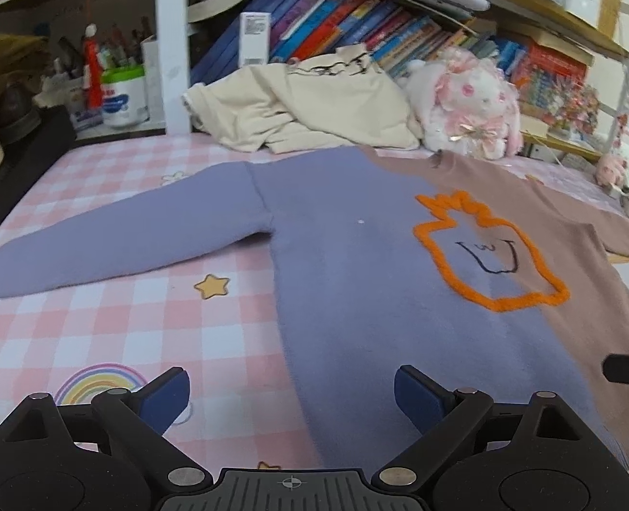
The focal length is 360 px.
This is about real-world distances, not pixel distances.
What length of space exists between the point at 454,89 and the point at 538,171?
0.24 metres

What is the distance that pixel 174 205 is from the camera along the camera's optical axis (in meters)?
0.33

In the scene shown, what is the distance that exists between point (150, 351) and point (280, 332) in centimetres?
8.4

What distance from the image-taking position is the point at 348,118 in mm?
498

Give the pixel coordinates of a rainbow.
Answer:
(98, 384)

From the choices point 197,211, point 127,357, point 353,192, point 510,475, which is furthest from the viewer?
point 353,192

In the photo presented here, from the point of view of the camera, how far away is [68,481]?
0.148 feet

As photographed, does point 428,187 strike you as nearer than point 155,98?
Yes

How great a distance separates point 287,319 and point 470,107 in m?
0.45

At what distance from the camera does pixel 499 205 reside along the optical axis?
39.1 cm

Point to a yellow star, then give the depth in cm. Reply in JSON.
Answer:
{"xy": [210, 285], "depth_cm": 25.6}

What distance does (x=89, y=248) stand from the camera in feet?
0.89

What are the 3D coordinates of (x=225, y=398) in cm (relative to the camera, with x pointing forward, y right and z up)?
(18.5, -4.9, -7.9)

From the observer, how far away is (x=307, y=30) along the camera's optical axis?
513mm

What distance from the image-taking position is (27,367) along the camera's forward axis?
0.17 metres

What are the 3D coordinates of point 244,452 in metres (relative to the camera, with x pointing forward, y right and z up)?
(0.161, -0.035, -0.099)

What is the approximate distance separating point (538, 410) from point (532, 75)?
771mm

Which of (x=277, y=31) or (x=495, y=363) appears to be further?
(x=277, y=31)

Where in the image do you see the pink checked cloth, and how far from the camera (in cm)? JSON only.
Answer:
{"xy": [108, 322], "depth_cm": 21.5}

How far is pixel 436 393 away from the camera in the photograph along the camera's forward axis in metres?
0.11
